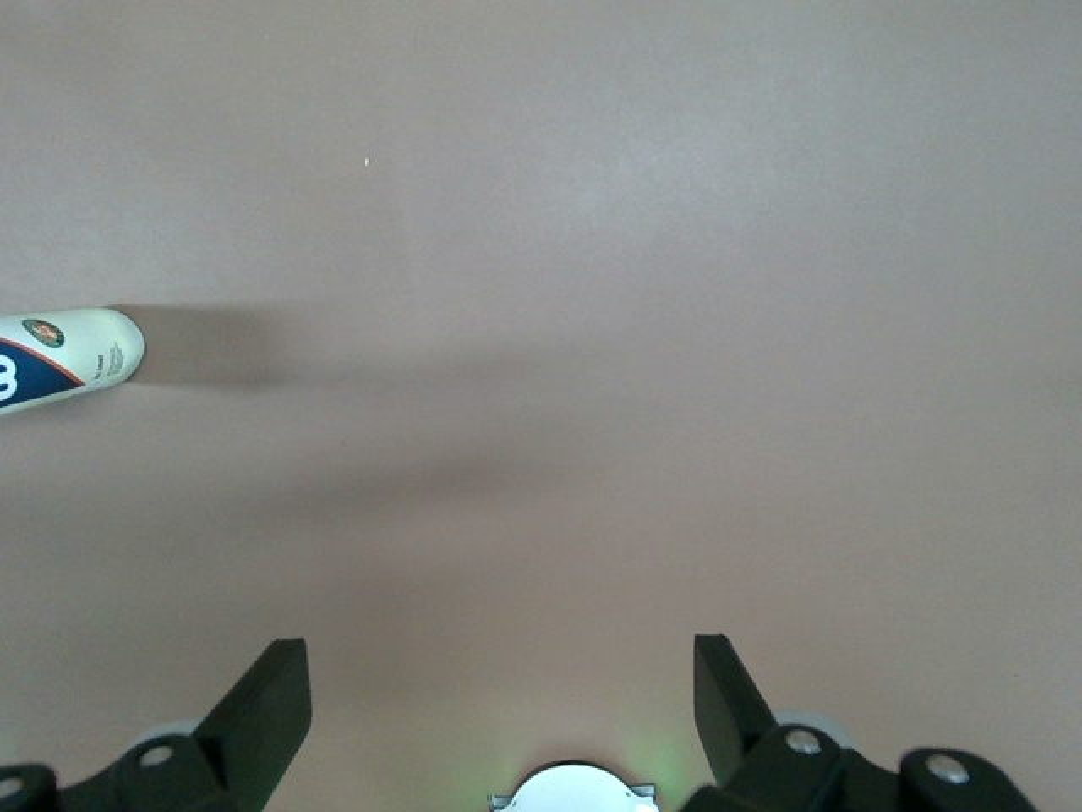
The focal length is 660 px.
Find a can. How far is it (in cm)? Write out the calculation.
Pixel: (61, 354)
Edge pixels: (64, 311), (74, 395)
Size in the image = √((74 − 64)² + (395 − 311)²) = 85 px
Real size ≈ 6.9 cm
Distance from the camera = focal length × real size ÷ size in the image = 660 × 6.9 ÷ 85 = 53.6 cm
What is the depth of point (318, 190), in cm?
57.9
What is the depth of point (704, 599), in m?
0.668
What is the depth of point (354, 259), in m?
0.592
